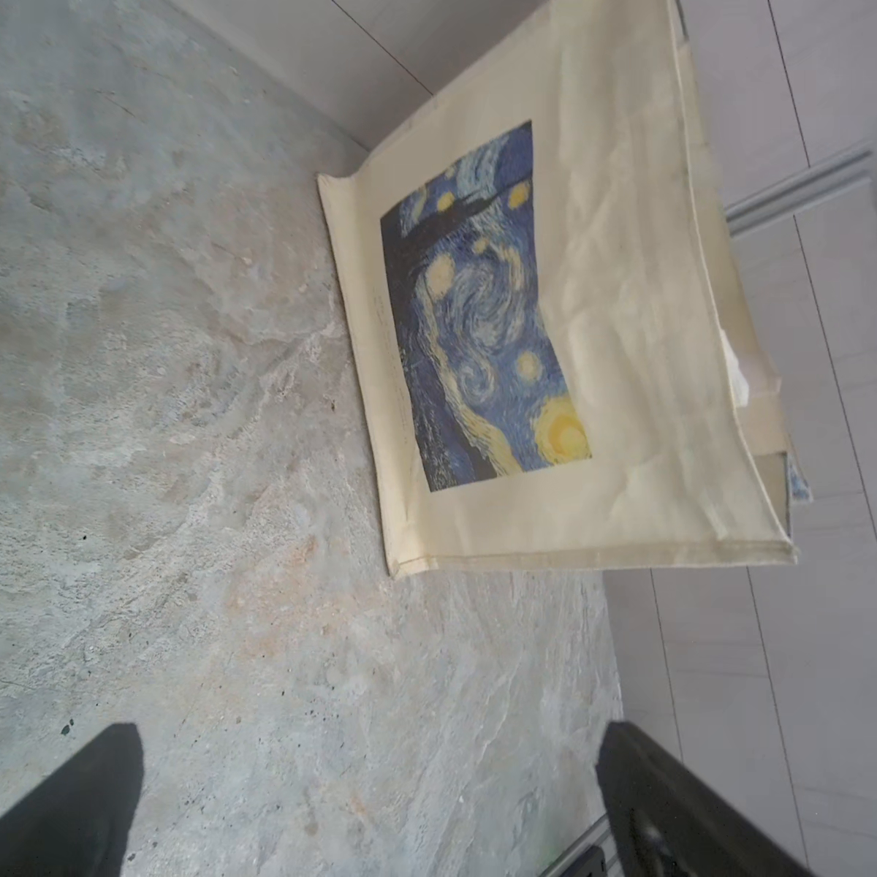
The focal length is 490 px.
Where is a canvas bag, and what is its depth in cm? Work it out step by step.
Location: (558, 443)
Edge pixels: (503, 41), (598, 567)
Apparent size = √((598 − 503)² + (567 − 41)²) = 535 px
Real size ≈ 33.5 cm
Distance from the camera = focal length × real size ÷ apparent size = 490 × 33.5 ÷ 535 = 30.7 cm
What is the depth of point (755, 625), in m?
0.647
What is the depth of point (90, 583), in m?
0.271
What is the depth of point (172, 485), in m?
0.311
